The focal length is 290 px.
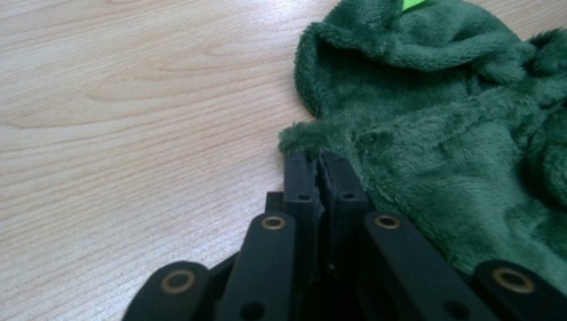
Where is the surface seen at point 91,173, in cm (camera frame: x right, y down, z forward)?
(-7.2, 0.5, 10.8)

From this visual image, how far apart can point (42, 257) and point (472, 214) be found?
0.138 m

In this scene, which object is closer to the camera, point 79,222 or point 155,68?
point 79,222

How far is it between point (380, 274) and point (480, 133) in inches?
2.74

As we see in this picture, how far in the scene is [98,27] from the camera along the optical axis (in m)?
0.136

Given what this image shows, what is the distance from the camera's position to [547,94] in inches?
3.99

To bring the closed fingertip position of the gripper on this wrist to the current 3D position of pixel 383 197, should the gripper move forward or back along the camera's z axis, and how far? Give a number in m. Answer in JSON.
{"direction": "back", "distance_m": 0.021}

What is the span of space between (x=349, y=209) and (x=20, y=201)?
0.114 meters

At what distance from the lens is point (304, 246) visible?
2.97 inches

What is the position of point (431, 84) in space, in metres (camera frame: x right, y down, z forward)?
(0.060, -0.031, 0.117)

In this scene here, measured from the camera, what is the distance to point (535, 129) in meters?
0.099

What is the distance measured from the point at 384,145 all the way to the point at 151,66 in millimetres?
106

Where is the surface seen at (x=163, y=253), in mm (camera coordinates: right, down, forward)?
(-41, 32, 100)

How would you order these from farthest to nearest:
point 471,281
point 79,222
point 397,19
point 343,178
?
1. point 397,19
2. point 79,222
3. point 343,178
4. point 471,281

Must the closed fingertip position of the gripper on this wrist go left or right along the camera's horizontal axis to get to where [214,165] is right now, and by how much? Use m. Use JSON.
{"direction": "left", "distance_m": 0.037}

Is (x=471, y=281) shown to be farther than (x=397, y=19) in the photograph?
No

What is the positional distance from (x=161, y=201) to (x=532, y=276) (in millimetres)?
106

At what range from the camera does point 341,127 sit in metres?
0.101

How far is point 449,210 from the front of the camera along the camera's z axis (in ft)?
0.286

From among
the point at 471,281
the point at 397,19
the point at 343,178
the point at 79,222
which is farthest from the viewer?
the point at 397,19

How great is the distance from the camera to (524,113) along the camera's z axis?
100mm

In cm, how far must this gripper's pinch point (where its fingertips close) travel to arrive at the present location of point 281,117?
3.1

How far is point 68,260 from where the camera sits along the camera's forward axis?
9.6 cm

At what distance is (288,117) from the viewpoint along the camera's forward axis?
0.126m

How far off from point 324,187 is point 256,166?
0.040m

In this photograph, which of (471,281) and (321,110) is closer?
(471,281)

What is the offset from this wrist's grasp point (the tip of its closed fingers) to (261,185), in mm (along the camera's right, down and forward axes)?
(-18, 2, 0)
